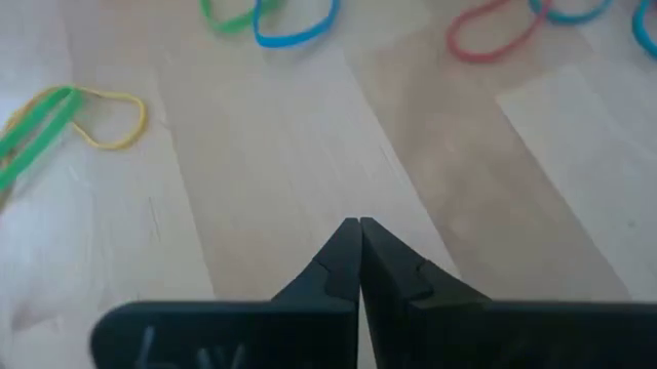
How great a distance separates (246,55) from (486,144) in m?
0.123

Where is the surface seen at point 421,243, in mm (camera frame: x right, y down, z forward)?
(36, 23, 129)

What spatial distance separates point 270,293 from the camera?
0.133 meters

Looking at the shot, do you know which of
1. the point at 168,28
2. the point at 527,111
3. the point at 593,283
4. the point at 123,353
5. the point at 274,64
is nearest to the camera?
the point at 123,353

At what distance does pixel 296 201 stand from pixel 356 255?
0.069 metres

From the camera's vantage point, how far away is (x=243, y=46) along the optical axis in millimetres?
174

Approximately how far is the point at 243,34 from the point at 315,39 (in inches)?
1.59

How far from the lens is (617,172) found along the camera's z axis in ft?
0.410

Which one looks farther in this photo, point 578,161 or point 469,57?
point 469,57

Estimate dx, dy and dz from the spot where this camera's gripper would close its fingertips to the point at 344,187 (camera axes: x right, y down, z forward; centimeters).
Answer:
(-0.4, -1.7, 3.2)

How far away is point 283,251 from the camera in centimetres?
13.7

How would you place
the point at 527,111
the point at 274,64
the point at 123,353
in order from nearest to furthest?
the point at 123,353 → the point at 527,111 → the point at 274,64

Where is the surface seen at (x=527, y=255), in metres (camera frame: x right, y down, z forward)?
(0.073, 0.026, 0.121)

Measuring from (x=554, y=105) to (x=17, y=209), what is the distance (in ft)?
0.837

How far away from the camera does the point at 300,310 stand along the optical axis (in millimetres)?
35

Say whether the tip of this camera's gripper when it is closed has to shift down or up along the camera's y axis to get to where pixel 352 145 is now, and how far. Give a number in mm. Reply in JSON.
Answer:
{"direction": "up", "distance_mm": 36}

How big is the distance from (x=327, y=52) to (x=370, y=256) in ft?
0.380

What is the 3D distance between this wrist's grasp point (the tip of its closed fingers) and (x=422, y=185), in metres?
0.043

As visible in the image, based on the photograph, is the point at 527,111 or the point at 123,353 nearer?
the point at 123,353

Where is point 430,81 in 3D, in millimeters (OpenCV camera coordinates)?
(46, -46, 150)

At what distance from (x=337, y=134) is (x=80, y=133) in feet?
0.450

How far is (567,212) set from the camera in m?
0.124

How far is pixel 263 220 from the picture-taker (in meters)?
0.143

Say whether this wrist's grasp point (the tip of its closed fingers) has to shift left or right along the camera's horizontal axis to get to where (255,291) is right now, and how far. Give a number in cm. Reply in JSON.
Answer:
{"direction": "left", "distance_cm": 4.0}

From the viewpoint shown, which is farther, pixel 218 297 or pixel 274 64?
pixel 274 64

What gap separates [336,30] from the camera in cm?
16.8

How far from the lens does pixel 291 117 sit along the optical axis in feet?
0.513
